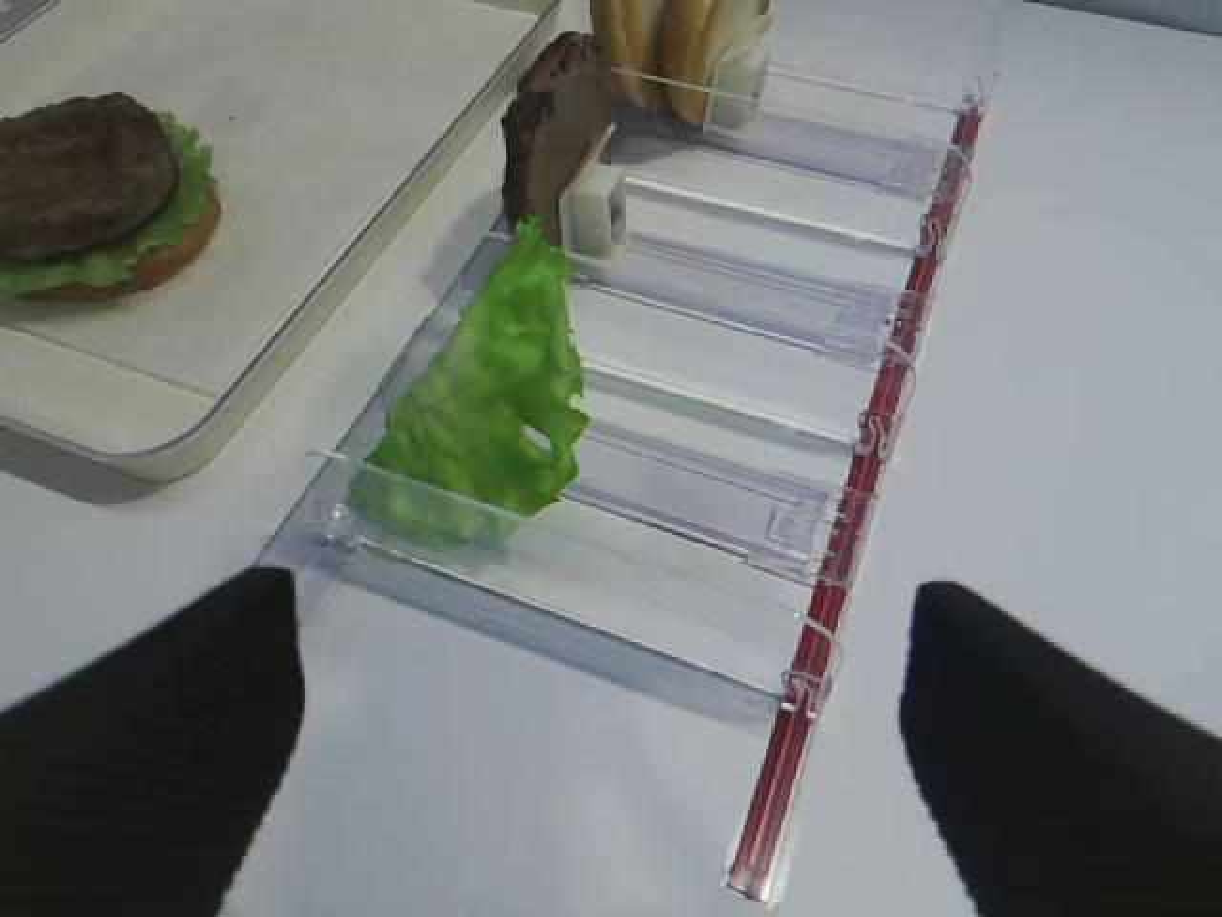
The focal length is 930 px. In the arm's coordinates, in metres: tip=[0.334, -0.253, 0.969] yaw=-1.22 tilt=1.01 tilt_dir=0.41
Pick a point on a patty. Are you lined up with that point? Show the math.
Patty: pixel (86, 163)
Spot straight below the gripper: (660, 883)
Offset right in the picture ≈ -0.233 m
Offset up in the picture ≈ 0.273 m
Picture right, in the arm's axes = (cos(yaw), sin(yaw)) = (cos(-1.22), sin(-1.22)) = (0.344, -0.939)
Picture up, in the arm's axes = (-sin(yaw), cos(yaw)) = (0.939, 0.344)
Move = offset right × picture right + offset up × picture up = -0.233 × (0.344, -0.939) + 0.273 × (0.939, 0.344) = (0.176, 0.313) m
New position = tip + move = (0.334, -0.253) + (0.176, 0.313) = (0.510, 0.060) m
Length of the move = √(0.176² + 0.313²) = 0.359 m
Lined up (within 0.02 m)? 0.359 ≥ 0.02, so no
